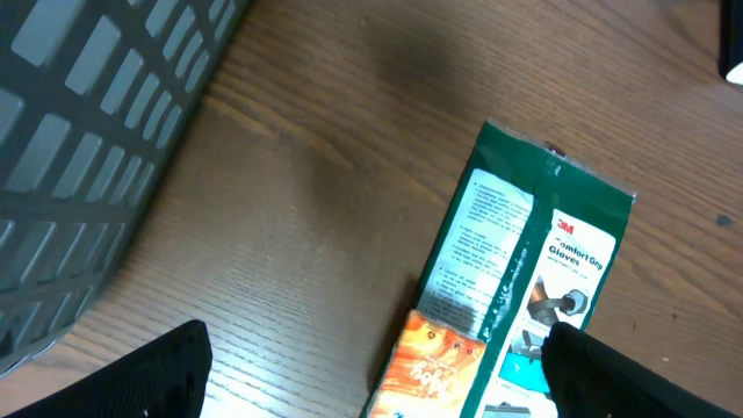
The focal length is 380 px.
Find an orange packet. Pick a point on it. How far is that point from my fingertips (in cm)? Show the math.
Where the fingertips would meet: at (369, 343), depth ~ 9.5 cm
Orange packet: at (437, 355), depth ~ 23.4 cm
Forward = object depth - fingertip depth = 23.4 - 9.5 = 13.9 cm
Right of the fingertips ~ 4.0 cm
Down from the fingertips ~ 5.7 cm
Total distance = sqrt(forward**2 + right**2 + down**2) = sqrt(13.9**2 + 4.0**2 + 5.7**2) = 15.5 cm
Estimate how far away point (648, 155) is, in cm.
31.8
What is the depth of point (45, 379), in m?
0.24
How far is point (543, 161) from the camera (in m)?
0.30
